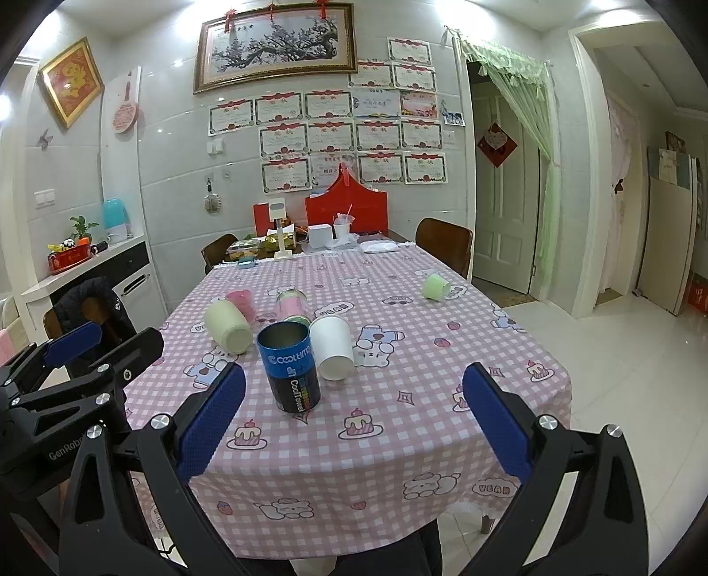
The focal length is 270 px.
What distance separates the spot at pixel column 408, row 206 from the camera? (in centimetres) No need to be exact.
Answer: 159 centimetres.
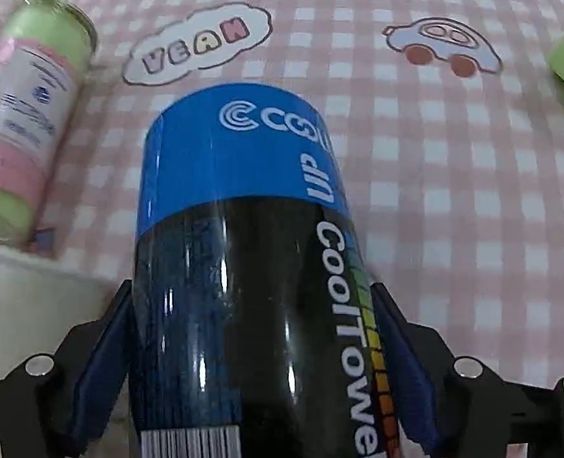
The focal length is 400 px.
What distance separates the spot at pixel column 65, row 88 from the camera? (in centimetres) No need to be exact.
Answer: 18 centimetres.
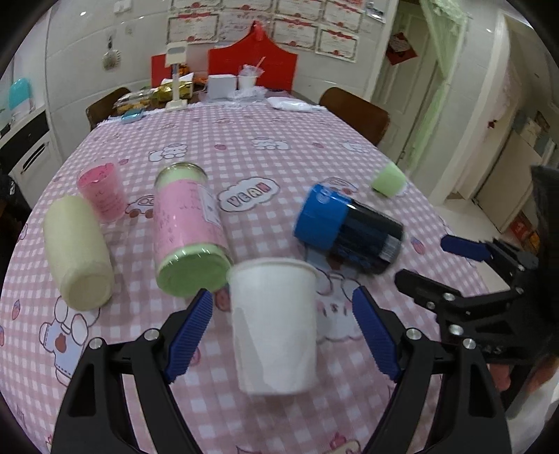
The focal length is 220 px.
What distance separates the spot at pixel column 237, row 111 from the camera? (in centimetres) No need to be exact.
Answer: 55 centimetres.
